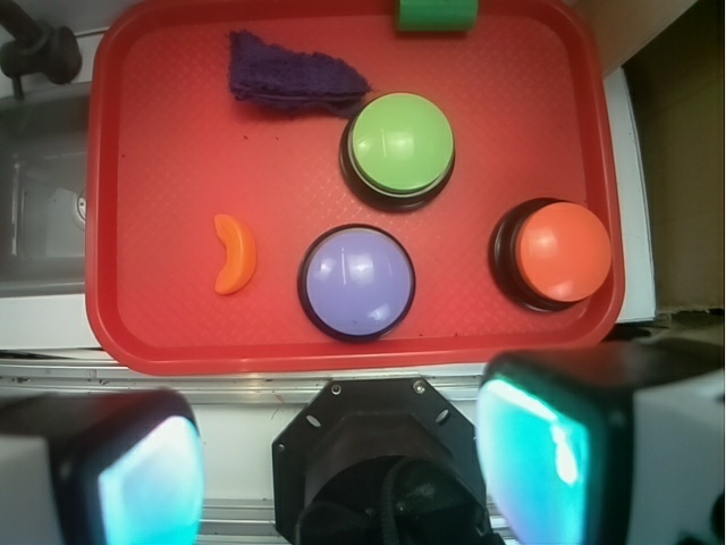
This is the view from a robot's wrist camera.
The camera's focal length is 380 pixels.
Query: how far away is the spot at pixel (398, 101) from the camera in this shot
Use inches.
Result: about 10.4 in
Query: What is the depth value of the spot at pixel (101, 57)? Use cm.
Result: about 28.4 cm
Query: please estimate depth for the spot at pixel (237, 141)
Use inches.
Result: about 11.6 in
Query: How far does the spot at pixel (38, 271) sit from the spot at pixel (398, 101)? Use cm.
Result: about 32.1 cm
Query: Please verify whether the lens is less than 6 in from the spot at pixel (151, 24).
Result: nope
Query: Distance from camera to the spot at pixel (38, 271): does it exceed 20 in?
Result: nope
